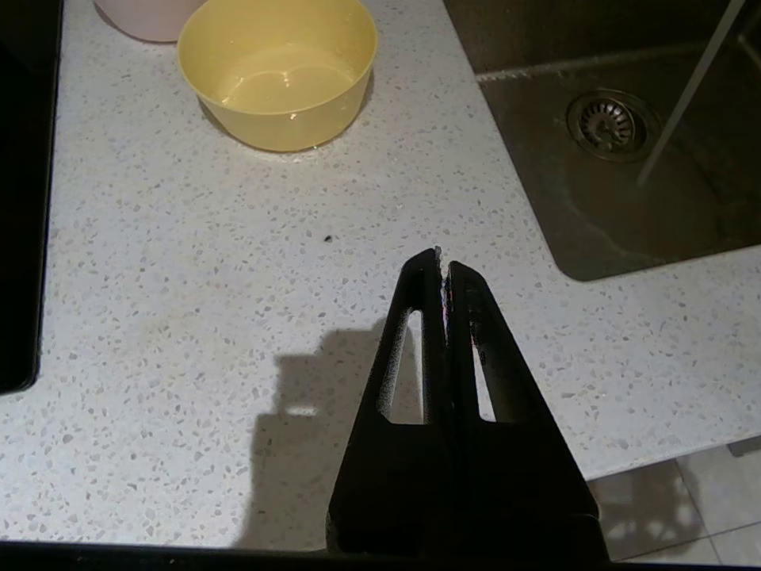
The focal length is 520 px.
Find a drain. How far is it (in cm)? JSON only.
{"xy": [610, 120], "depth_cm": 61.8}
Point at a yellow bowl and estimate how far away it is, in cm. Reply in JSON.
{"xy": [276, 54], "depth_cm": 34.9}
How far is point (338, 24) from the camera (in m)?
0.331
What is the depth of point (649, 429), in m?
0.261
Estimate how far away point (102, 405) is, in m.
0.258
